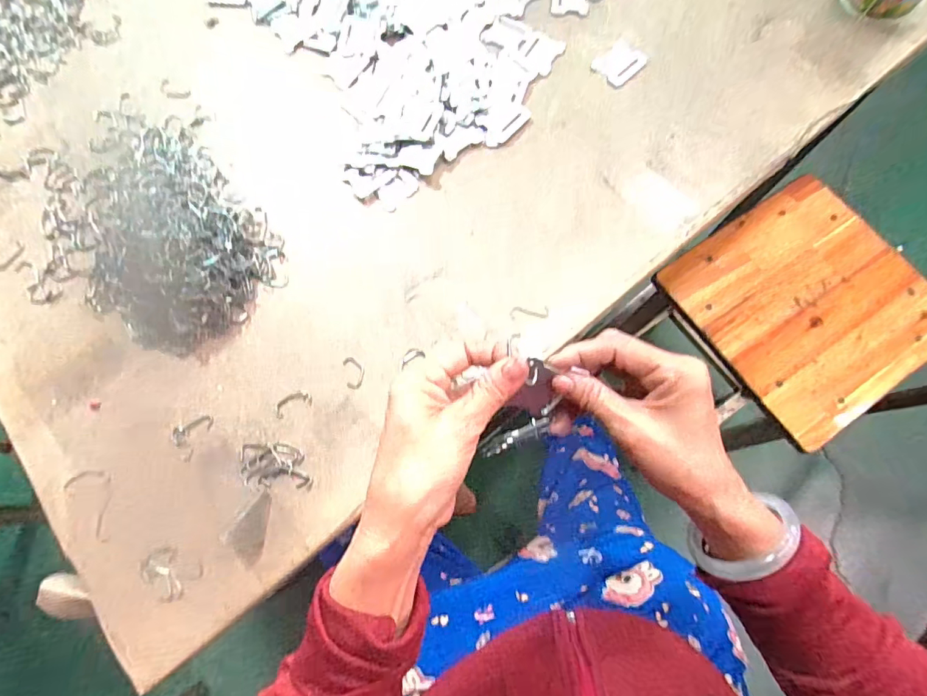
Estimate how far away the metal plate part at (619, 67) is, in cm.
52.2
